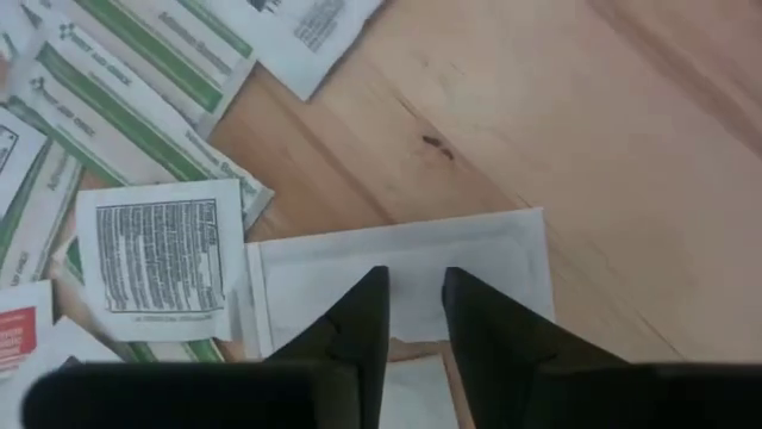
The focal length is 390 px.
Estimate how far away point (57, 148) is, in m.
0.12
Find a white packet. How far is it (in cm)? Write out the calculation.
Pixel: (160, 231)
Edge pixels: (157, 185), (169, 340)
Size in the image = sqrt((169 - 157)^2 + (340 - 185)^2) = 155 px
True size: about 4.7 cm
Distance = focal length * true size / size in the image = 390 * 4.7 / 155 = 11.8 cm
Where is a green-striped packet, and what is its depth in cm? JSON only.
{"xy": [30, 225], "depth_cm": 12.4}
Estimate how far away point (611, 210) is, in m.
0.10
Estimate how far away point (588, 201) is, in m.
0.10
